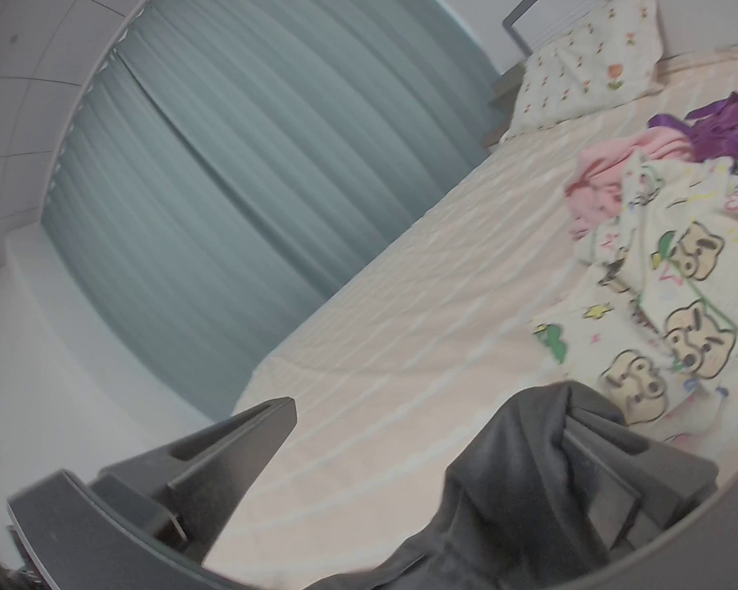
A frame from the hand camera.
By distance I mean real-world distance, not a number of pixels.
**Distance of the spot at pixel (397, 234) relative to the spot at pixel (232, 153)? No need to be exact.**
41 inches

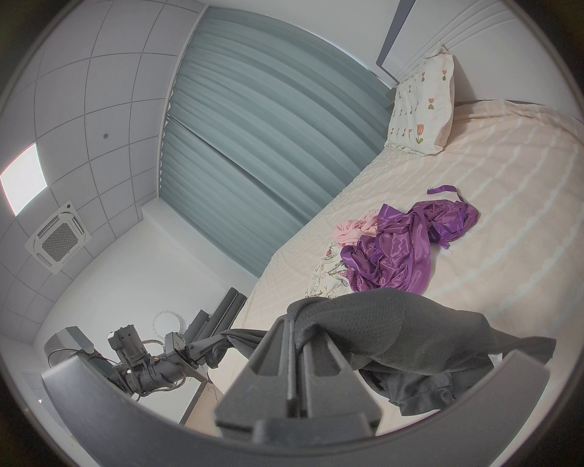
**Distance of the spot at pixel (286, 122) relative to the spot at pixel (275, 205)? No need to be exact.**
38 inches

